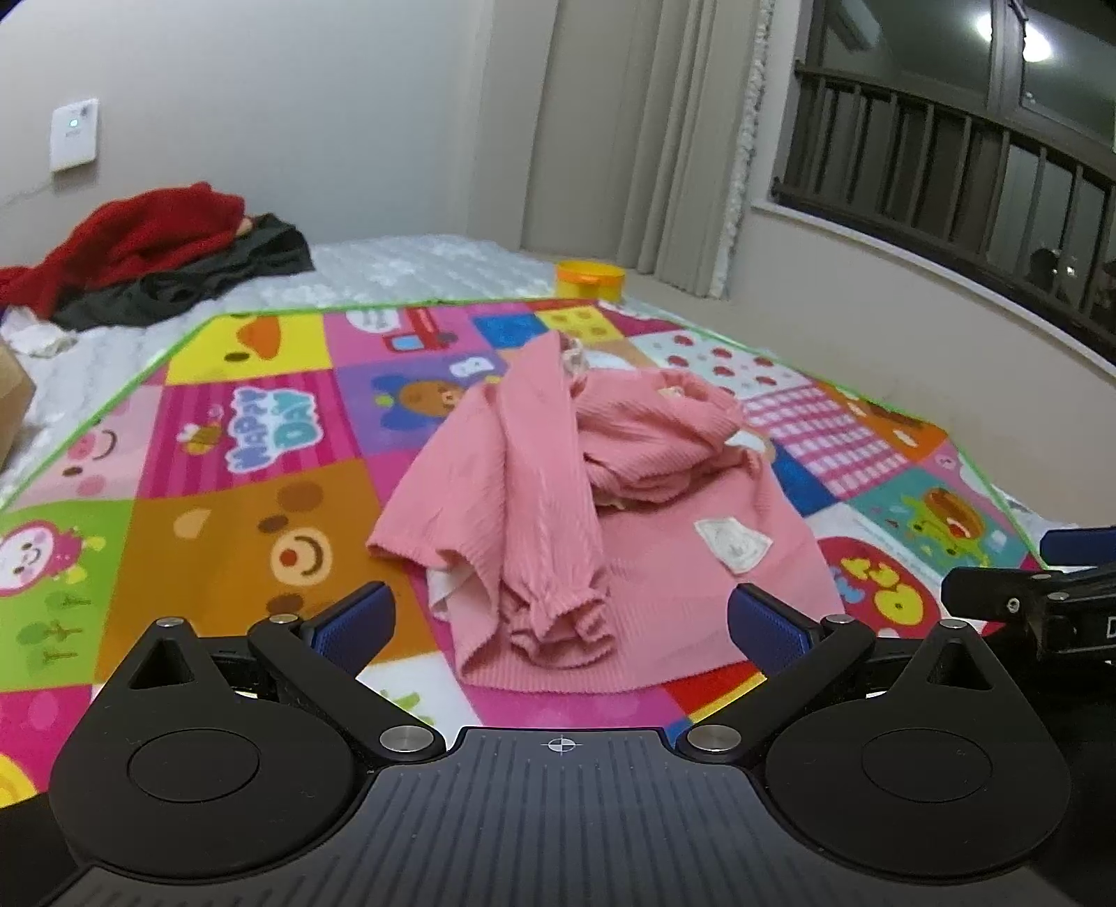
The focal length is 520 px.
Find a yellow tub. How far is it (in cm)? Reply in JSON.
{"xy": [590, 278], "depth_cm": 81.3}
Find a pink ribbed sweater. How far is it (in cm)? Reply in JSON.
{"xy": [559, 503], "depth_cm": 29.9}
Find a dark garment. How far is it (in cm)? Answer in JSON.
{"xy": [203, 280], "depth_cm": 69.7}
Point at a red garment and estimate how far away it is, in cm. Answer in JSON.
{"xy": [133, 245], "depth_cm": 64.2}
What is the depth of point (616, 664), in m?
0.264
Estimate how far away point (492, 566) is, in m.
0.255
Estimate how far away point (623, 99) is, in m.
1.519
